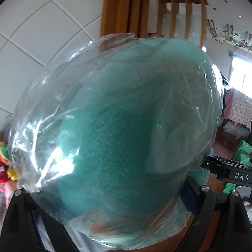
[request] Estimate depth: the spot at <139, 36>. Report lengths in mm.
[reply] 1004
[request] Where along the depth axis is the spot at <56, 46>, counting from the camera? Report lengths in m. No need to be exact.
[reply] 0.57
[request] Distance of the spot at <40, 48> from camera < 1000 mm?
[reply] Yes.
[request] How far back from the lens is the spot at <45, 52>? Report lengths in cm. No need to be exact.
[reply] 52
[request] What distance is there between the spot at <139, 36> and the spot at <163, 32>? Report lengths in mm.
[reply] 663
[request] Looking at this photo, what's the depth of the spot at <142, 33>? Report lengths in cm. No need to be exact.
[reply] 98
